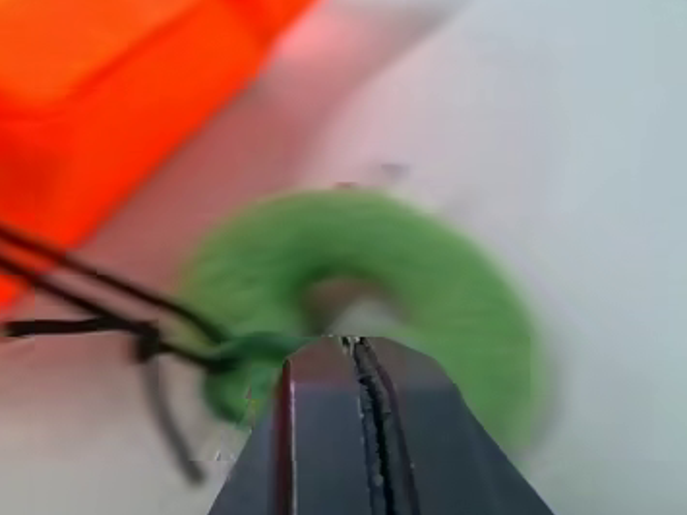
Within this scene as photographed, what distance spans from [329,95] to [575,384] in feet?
0.370

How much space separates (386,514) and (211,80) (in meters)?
0.155

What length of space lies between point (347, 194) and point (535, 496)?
4.33 inches

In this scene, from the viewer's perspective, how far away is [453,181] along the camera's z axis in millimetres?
195

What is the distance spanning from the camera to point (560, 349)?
0.517 feet

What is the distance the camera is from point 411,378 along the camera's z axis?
0.253 feet

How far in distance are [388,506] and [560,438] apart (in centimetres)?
8.9

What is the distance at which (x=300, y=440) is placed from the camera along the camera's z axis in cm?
6.8

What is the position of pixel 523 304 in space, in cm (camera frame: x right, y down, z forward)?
(3.6, 1.0, 15.8)

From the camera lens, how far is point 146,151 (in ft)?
0.597

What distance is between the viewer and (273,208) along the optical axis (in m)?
0.168

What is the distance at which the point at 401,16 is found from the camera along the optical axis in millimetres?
249

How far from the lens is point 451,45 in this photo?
0.777 ft

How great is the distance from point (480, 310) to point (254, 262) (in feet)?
0.153

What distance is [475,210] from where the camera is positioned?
187 millimetres

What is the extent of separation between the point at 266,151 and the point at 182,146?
24mm

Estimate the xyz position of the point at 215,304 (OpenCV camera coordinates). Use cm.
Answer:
(-2.6, 1.0, 15.2)

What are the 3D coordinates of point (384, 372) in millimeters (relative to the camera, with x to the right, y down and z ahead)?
(4, 12, 79)
